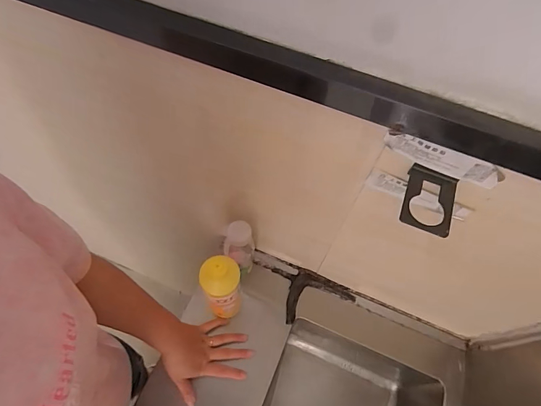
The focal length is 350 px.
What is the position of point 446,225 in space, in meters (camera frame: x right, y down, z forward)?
(0.168, 0.022, 0.335)

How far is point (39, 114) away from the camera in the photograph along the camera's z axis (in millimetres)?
621

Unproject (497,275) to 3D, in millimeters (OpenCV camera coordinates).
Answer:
(312, 100, 479)

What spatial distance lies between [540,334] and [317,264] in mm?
363

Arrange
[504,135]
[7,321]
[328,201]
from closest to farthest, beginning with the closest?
[7,321], [504,135], [328,201]

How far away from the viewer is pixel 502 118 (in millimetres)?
306

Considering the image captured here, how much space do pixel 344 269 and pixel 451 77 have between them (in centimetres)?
45.3

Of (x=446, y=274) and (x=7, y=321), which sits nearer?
(x=7, y=321)

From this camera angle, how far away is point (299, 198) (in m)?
0.52

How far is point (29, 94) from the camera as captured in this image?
580 millimetres

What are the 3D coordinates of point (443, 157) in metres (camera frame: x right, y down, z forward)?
(0.171, -0.045, 0.345)

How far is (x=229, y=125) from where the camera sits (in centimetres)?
44.4

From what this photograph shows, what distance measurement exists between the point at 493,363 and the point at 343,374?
0.32 m

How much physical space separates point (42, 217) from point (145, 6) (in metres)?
0.24

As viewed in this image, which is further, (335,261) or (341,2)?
(335,261)

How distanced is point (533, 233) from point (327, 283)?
0.40 metres

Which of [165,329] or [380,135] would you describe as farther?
[165,329]

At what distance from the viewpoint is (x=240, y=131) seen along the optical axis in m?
0.45

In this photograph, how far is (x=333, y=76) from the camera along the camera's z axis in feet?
1.07

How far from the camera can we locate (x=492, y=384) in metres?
0.64

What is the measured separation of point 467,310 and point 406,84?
449 millimetres

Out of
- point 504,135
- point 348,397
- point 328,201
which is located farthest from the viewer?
point 348,397

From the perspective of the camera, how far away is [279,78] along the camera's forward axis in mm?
340
